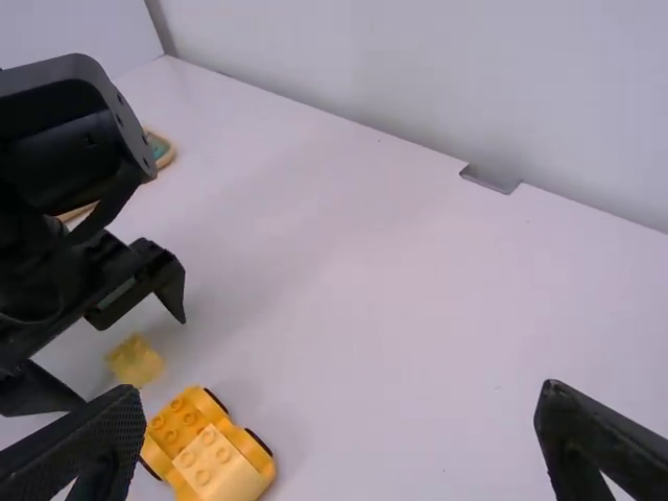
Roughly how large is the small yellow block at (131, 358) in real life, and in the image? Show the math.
Physical size ~ 3.9 cm
Edges: (119, 344), (150, 381)
Size in the image = sqrt((150 - 119)**2 + (381 - 344)**2) = 48 px
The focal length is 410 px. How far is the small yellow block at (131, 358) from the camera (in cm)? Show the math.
Distance = focal length * physical size / size in the image = 410 * 3.9 / 48 = 33.3 cm
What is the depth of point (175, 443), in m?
0.276
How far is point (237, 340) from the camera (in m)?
0.355
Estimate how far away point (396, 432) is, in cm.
28.9
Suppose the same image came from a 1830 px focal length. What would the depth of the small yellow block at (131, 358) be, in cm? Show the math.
Distance = focal length * physical size / size in the image = 1830 * 3.9 / 48 = 148.7 cm
